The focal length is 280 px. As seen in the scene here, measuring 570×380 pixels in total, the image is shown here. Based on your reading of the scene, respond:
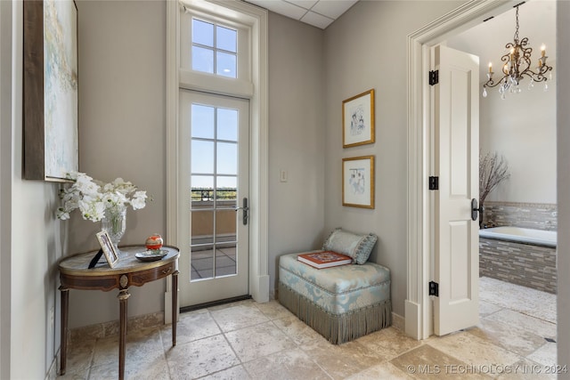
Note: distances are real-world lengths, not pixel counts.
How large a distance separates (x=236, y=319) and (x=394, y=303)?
1.32 meters

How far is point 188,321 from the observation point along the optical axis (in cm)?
235

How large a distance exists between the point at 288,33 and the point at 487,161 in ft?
12.8

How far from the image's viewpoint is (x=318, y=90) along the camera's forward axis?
122 inches

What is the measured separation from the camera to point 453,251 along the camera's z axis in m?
2.18

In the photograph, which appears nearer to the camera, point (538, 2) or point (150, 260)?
point (150, 260)

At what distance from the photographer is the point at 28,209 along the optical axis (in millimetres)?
1244

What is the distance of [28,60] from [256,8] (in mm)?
2090

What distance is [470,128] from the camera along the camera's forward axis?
88.7 inches

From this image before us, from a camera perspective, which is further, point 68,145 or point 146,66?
point 146,66

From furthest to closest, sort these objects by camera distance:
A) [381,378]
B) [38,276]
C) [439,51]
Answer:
1. [439,51]
2. [381,378]
3. [38,276]

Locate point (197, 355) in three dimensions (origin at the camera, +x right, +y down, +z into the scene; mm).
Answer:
(-585, 1105, 1877)

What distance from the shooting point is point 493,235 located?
11.6 ft

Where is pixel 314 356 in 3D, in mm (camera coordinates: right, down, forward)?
(198, 1107, 1870)

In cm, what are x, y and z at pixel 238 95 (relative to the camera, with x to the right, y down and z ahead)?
(-46, -92, 275)

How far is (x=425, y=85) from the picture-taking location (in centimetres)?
209

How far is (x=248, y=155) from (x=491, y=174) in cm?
412

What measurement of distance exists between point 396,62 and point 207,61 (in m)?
1.68

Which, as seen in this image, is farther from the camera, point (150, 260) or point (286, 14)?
point (286, 14)

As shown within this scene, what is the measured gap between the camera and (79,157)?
2.04 m

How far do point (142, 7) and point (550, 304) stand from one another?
448 centimetres

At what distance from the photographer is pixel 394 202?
2301 mm

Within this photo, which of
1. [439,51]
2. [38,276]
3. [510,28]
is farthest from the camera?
[510,28]
